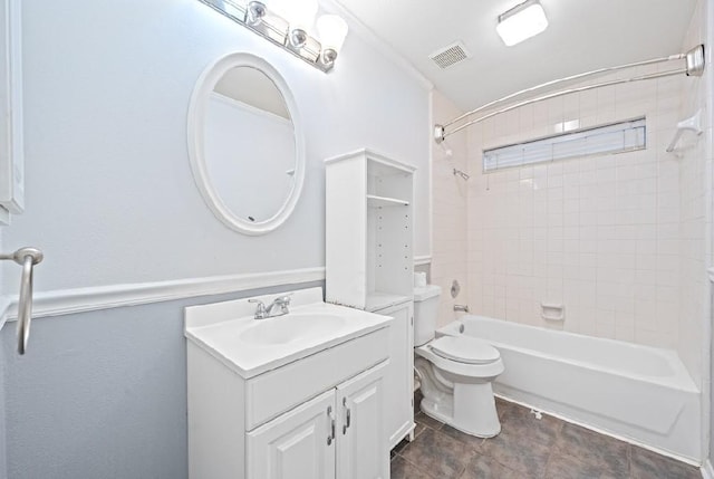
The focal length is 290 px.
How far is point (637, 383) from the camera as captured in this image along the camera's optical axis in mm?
1678

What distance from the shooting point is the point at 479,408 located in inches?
69.4

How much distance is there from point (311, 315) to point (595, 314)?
2336 mm

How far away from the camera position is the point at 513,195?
2.72 metres

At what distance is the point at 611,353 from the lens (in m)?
2.18

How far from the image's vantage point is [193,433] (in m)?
1.04

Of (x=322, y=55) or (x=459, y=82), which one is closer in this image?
(x=322, y=55)

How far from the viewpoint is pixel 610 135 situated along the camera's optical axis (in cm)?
229

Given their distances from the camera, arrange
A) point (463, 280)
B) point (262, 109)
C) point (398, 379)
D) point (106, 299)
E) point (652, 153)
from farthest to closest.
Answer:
point (463, 280), point (652, 153), point (398, 379), point (262, 109), point (106, 299)

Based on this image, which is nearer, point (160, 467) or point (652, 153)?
point (160, 467)

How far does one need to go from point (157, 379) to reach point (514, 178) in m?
2.94

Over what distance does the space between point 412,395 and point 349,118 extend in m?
1.70

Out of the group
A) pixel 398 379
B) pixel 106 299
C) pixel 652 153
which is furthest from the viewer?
pixel 652 153

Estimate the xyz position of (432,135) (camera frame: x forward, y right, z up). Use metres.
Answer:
(2.44, 0.63, 0.87)

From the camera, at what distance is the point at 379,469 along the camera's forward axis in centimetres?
121

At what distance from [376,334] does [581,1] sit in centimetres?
209

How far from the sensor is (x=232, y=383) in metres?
0.84

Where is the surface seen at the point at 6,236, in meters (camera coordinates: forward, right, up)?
(0.79, -0.95, 0.01)

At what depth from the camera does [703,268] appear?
1.53 m

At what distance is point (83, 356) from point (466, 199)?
2.98m

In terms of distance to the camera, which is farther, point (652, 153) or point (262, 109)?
point (652, 153)

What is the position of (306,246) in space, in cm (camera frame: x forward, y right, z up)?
(149, -26, -3)

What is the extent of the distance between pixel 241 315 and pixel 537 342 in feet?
8.06
